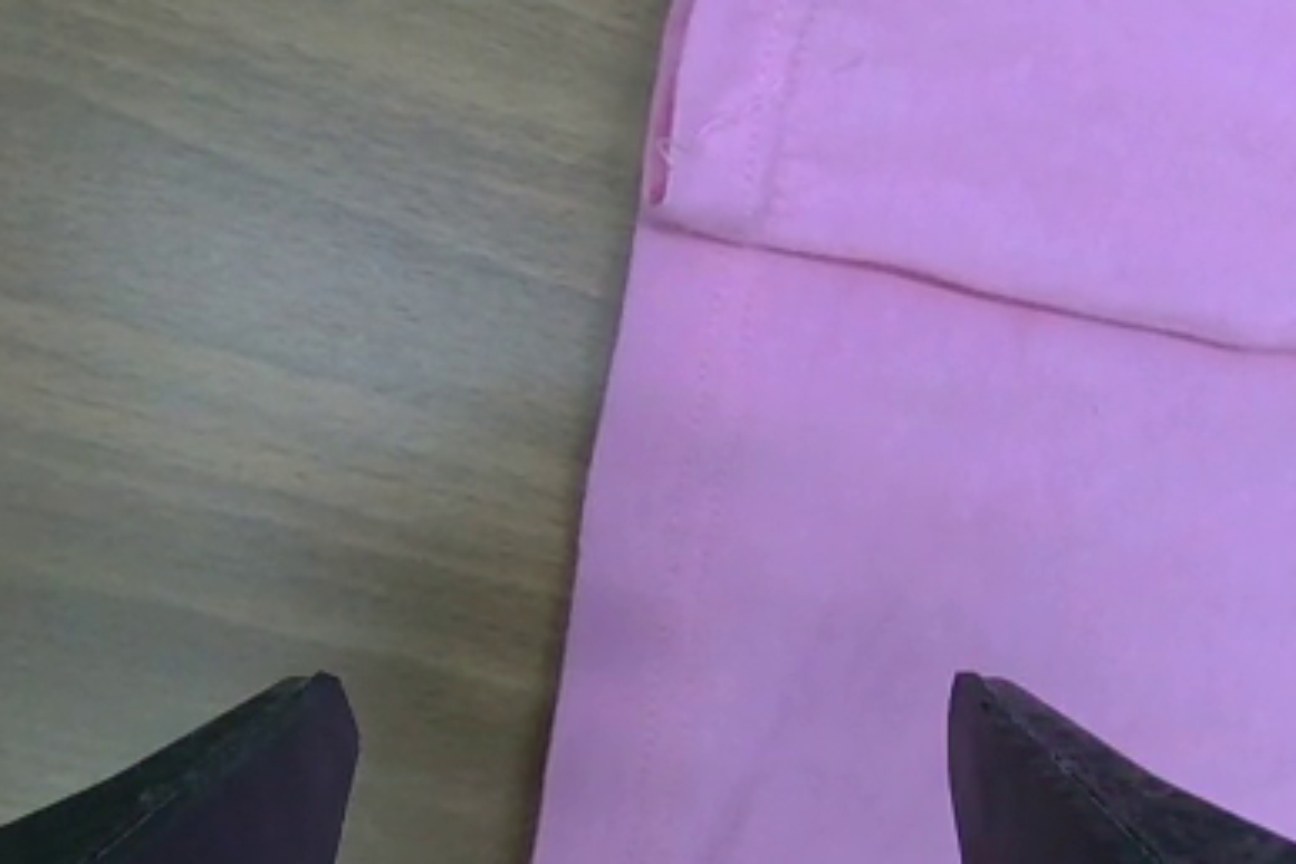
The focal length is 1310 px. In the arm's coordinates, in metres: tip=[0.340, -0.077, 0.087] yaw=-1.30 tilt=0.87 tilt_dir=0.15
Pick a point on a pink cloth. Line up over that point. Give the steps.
Pink cloth: pixel (1200, 259)
Spot straight below the gripper: (604, 645)
Offset right in the image ≈ 0.104 m
Offset up in the image ≈ 0.065 m
Image right, in the arm's axes = (cos(yaw), sin(yaw)) = (cos(-1.30), sin(-1.30)) = (0.267, -0.964)
Image up, in the arm's axes = (-sin(yaw), cos(yaw)) = (0.964, 0.267)
Move = offset right × image right + offset up × image up = 0.104 × (0.267, -0.964) + 0.065 × (0.964, 0.267) = (0.090, -0.083) m
Goal = tip + move = (0.340, -0.077) + (0.090, -0.083) = (0.430, -0.160) m
Length of the move = √(0.090² + (-0.083)²) = 0.122 m
Lined up to begin with (within 0.02 m)? 0.122 ≥ 0.02, so no
